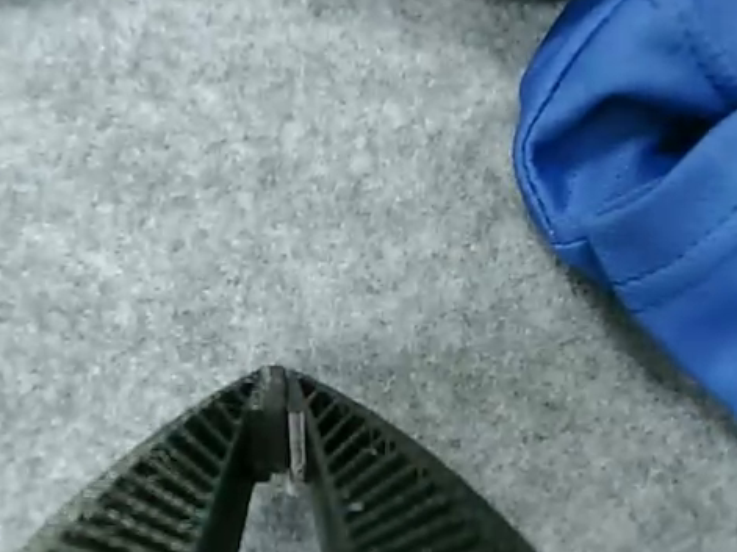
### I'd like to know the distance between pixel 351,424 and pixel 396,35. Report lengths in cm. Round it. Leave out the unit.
8

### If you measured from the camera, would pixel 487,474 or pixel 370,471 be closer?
pixel 370,471

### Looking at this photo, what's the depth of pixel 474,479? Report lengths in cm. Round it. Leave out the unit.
14

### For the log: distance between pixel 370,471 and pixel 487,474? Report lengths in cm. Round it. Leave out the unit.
5

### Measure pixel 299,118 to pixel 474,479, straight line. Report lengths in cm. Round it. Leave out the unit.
8

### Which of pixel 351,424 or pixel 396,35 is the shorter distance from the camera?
pixel 351,424

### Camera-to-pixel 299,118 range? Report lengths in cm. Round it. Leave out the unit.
14

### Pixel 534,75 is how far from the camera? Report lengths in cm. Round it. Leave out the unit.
13

